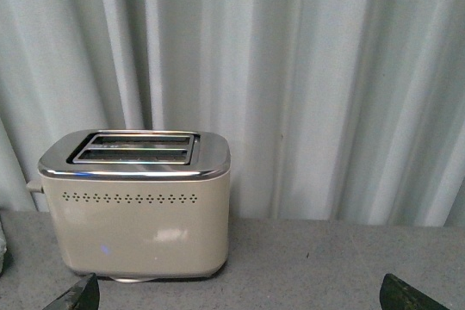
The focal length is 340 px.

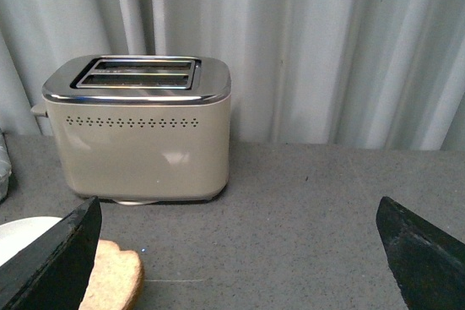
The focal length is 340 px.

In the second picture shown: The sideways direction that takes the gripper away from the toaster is right.
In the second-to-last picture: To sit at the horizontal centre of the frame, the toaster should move right.
